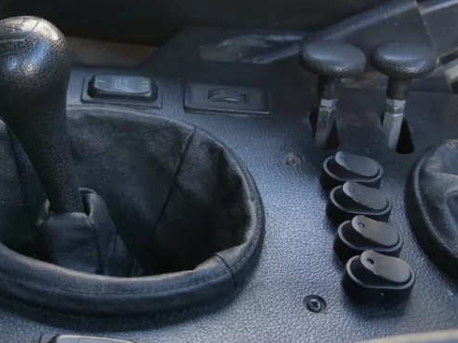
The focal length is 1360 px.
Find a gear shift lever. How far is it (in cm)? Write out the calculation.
Location: (32, 97)
Edge pixels: (6, 21), (70, 212)
Apparent size = sqrt((70 - 6)^2 + (212 - 21)^2) = 201 px
Real size: about 10.0 cm
Depth = focal length * real size / apparent size = 1360 * 10.0 / 201 = 67.7 cm
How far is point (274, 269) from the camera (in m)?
0.749
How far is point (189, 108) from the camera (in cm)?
87.5
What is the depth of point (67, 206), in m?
0.758
